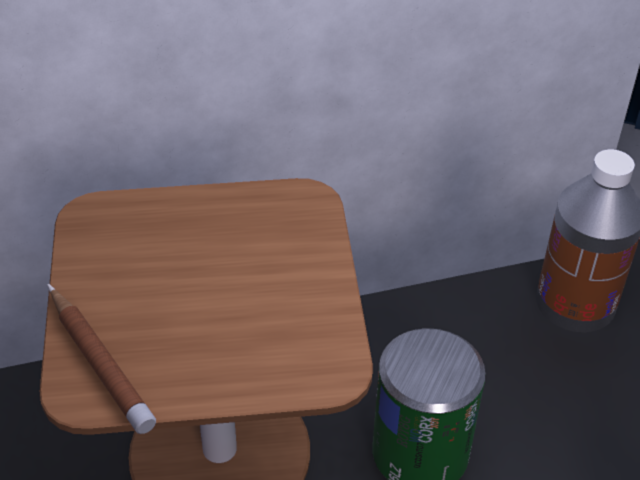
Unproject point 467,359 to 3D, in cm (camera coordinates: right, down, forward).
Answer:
(10.3, 8.4, 74.4)

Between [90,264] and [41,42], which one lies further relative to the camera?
[41,42]

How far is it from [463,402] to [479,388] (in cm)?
1.7

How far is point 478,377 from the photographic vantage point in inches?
28.87

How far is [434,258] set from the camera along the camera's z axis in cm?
143.8

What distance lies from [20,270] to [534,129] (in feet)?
2.115

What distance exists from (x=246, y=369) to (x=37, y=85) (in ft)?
1.824

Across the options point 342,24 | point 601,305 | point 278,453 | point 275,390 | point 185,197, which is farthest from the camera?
point 342,24

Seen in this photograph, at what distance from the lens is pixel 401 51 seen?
46.25 inches

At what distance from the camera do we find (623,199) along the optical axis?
822mm

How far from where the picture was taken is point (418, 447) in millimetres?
748

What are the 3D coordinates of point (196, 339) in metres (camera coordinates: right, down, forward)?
(-0.076, 0.061, 0.652)

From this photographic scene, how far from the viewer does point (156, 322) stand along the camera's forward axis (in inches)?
26.01

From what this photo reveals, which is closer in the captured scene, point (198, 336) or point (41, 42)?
point (198, 336)

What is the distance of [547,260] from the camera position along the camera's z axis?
888mm

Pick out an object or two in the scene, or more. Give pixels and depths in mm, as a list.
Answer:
- marker (104,365): 621 mm
- can (427,406): 717 mm

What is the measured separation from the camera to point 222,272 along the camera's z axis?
0.691m

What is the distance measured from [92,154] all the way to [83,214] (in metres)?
0.445
